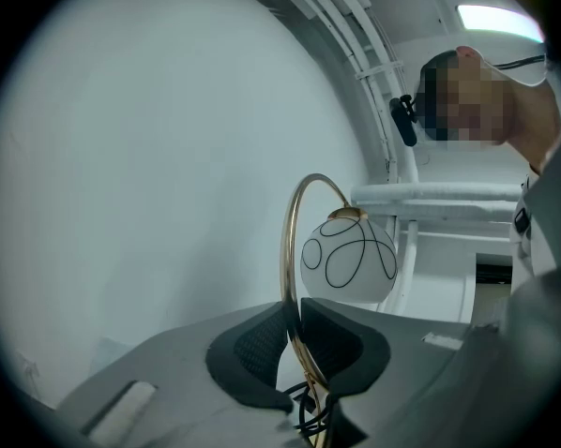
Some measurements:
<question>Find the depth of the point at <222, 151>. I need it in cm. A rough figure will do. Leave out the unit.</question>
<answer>43</answer>
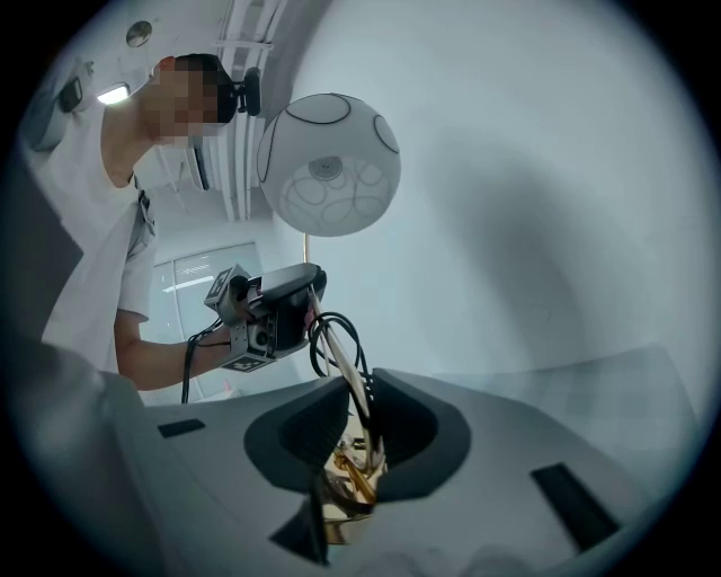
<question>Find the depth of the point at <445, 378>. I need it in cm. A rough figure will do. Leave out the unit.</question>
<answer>44</answer>
